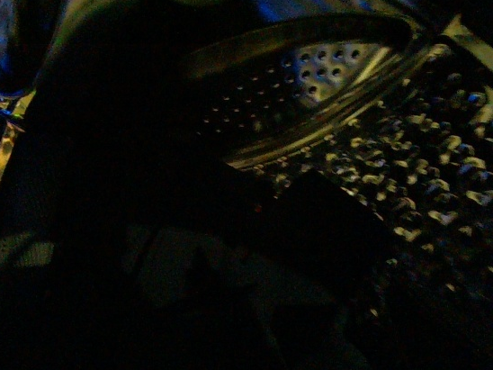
the perforated steel drum at (420, 194) observed depth:
31.4 cm
the perforated steel drum at (420, 194) horizontal side vs hand:
right
